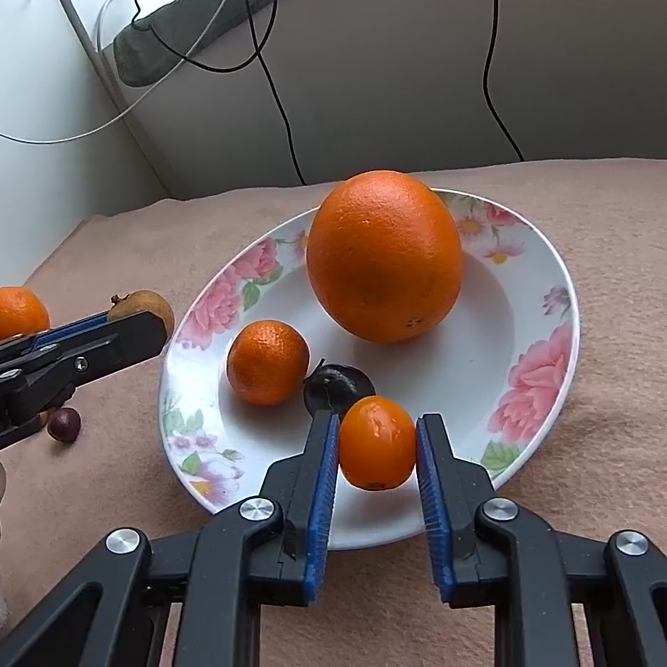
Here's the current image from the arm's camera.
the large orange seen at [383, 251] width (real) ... 2.4 inches
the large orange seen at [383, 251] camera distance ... 6.1 inches
